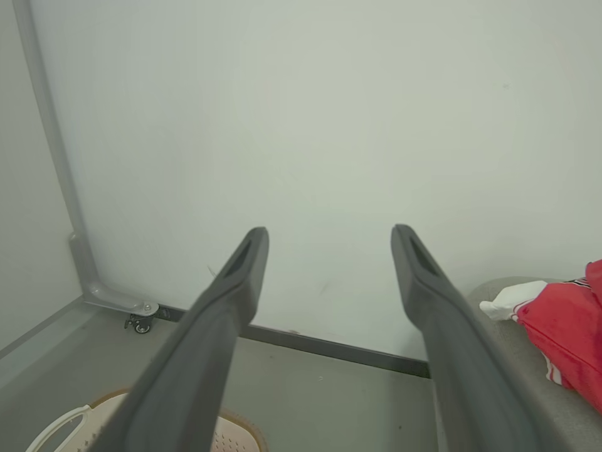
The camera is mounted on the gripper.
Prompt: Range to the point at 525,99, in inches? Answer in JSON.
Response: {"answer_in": 17}

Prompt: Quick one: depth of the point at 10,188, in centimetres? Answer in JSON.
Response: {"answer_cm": 61}

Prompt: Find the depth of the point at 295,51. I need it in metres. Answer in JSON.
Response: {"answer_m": 0.48}

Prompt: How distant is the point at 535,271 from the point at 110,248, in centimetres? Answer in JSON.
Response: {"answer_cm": 94}

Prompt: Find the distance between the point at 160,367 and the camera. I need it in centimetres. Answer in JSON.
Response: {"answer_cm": 6}

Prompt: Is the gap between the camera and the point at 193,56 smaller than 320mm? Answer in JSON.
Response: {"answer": false}

